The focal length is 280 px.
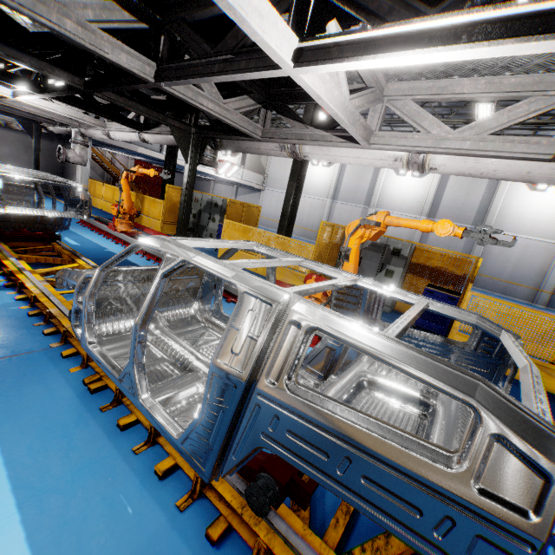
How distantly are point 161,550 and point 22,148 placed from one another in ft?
76.1

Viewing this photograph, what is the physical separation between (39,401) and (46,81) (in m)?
6.04

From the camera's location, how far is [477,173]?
11.2 ft

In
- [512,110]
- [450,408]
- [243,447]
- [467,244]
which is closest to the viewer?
[243,447]

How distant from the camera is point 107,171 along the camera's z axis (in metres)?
27.5

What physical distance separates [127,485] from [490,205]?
76.8ft

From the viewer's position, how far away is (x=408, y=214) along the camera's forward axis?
21625 millimetres

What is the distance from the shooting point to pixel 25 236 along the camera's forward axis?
6.50 metres

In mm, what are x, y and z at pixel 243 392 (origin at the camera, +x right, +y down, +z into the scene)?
(-194, 649, 1568)

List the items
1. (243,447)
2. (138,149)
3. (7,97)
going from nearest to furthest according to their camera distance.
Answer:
1. (243,447)
2. (7,97)
3. (138,149)

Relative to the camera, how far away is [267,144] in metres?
5.04

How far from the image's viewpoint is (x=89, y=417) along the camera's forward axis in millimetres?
2678

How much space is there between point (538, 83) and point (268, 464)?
4461 mm

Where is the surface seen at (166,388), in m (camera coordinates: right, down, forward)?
(-1.08, 1.08, 2.71)

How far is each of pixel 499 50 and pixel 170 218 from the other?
43.7 ft

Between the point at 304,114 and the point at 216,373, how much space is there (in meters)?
9.81

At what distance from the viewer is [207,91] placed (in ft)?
12.7

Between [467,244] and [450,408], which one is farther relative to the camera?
[467,244]

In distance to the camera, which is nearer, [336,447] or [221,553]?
[336,447]

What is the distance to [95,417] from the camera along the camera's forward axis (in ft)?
8.84

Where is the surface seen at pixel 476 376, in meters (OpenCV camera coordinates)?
(0.79, 0.39, 1.10)

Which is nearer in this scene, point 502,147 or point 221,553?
point 221,553

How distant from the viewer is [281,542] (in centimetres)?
184
